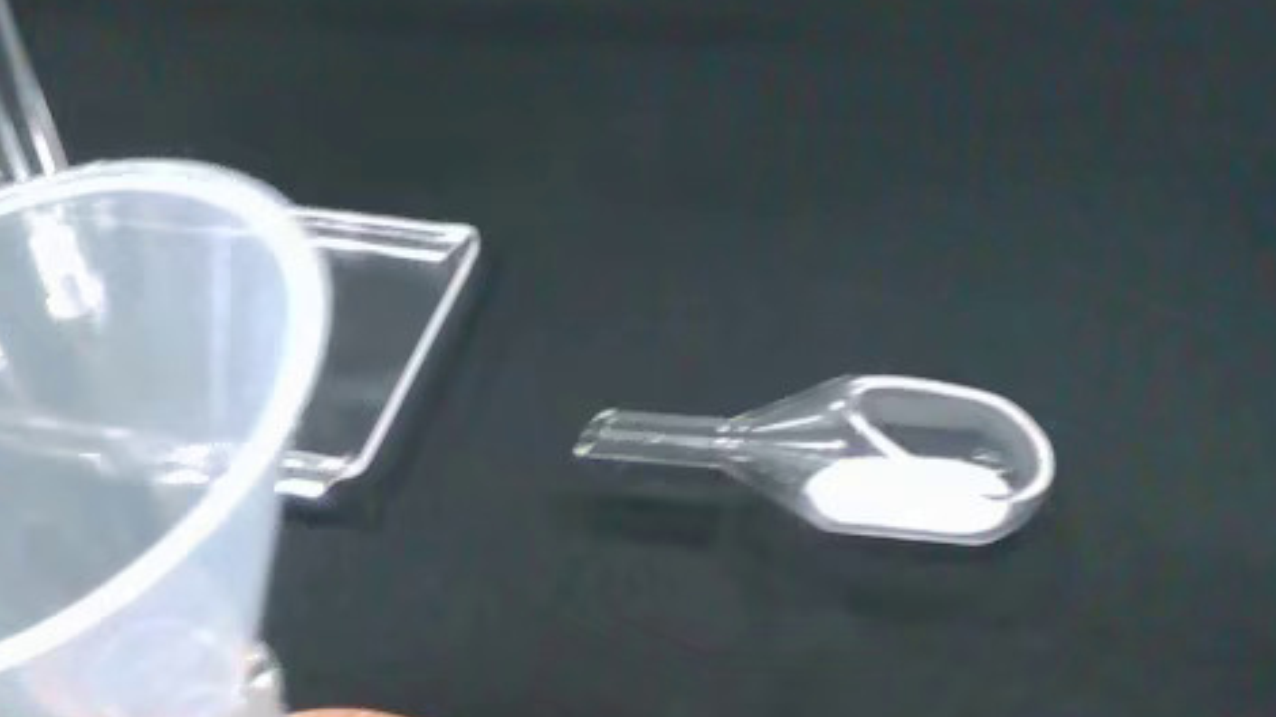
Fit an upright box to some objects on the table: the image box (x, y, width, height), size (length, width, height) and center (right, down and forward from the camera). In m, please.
glass weighing funnel: [576, 375, 480, 171]; [0.104, 0.032, 0.021]; [0.039, 0.024, 0.381] m

